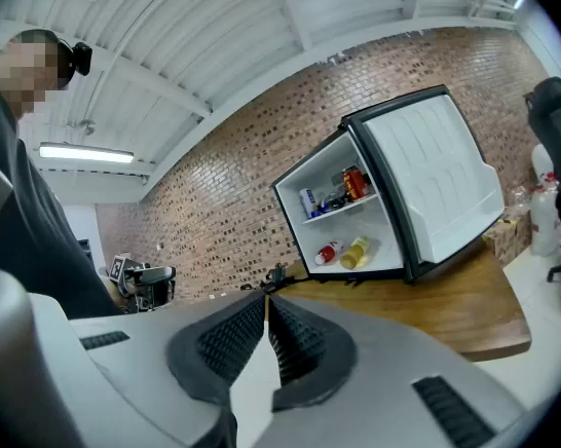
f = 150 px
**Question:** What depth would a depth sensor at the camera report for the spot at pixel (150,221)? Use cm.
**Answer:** 252 centimeters.

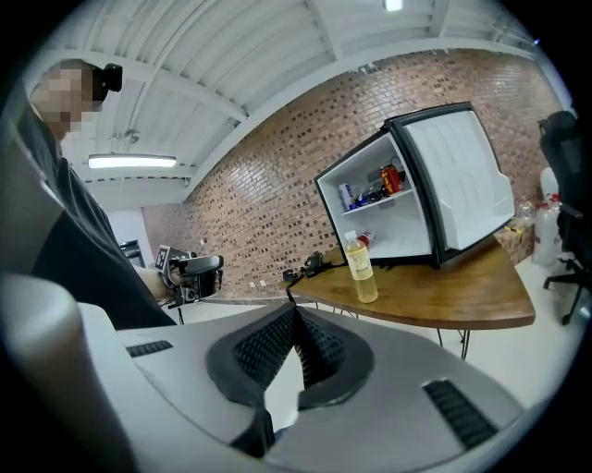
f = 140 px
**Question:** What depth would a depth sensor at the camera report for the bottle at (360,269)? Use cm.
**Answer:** 39 centimeters.

